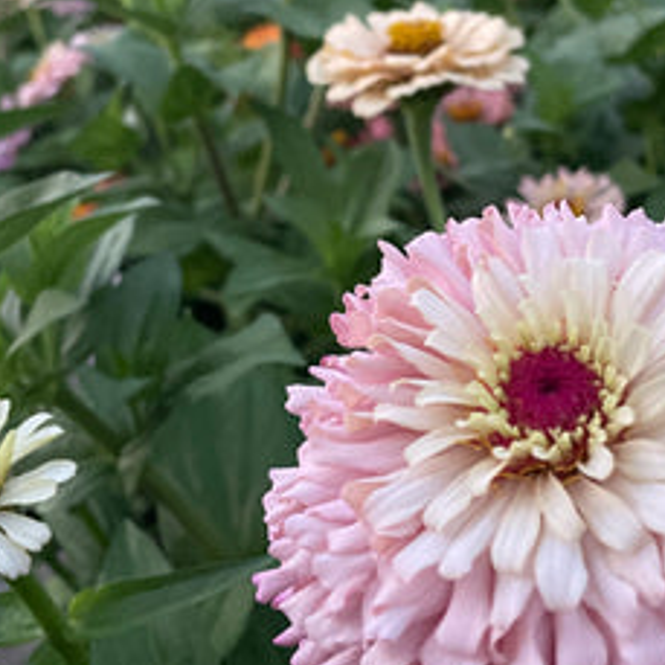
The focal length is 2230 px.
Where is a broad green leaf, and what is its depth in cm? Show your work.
Pixel: (158, 596)
Opposite edges: (74, 617), (268, 564)
Size in pixels = sqrt((268 - 74)^2 + (617 - 564)^2) = 201 px
Real size: about 3.9 cm
Distance = focal length * real size / size in pixels = 2230 * 3.9 / 201 = 43.3 cm
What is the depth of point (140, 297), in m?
0.572
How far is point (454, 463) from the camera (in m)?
0.356
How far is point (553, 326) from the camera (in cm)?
36.2
